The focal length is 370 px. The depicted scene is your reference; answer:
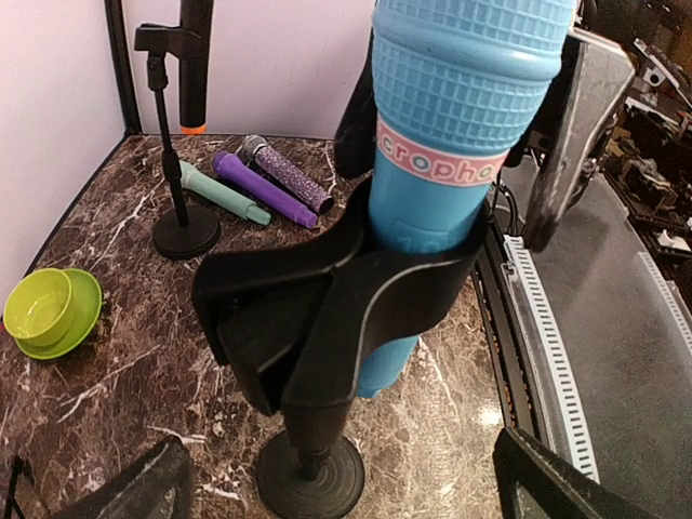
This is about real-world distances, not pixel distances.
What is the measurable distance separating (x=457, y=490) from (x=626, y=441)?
0.875 feet

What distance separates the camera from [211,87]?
753 mm

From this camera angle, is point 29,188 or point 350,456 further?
point 29,188

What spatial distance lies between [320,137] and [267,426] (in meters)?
0.671

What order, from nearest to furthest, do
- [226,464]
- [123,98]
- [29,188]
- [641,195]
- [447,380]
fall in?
1. [226,464]
2. [447,380]
3. [29,188]
4. [123,98]
5. [641,195]

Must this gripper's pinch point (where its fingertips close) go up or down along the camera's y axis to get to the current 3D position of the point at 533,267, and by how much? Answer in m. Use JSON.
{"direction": "up", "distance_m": 0.043}

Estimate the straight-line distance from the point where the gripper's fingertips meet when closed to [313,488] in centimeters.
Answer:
28.2

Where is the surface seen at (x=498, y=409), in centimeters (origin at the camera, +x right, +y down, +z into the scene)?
(19.6, 17.9, 39.6)

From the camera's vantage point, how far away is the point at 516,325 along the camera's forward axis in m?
0.480

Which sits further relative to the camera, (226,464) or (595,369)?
(595,369)

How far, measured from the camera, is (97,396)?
0.357m

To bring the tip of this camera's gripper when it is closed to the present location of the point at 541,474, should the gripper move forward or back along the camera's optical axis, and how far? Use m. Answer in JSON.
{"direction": "back", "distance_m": 0.027}

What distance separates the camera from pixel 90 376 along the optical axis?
372 millimetres

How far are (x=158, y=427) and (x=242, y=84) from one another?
704mm

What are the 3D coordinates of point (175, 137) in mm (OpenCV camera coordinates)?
(-361, -275, 747)

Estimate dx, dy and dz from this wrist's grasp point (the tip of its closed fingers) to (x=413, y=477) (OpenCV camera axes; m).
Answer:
(0.078, 0.173, 0.247)

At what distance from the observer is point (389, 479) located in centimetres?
33.8

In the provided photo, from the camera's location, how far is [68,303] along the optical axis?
0.374m

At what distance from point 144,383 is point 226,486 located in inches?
6.11

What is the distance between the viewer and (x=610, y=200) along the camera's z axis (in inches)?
29.70

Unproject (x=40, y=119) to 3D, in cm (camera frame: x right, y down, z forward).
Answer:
(-51.2, -24.4, 46.6)

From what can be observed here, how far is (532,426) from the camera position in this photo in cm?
38.4

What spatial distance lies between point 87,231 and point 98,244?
0.162 ft

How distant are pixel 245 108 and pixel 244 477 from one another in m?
0.748

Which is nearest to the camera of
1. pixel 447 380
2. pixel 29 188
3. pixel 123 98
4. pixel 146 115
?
pixel 447 380

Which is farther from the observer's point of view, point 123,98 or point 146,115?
point 146,115

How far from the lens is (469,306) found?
50.0 centimetres
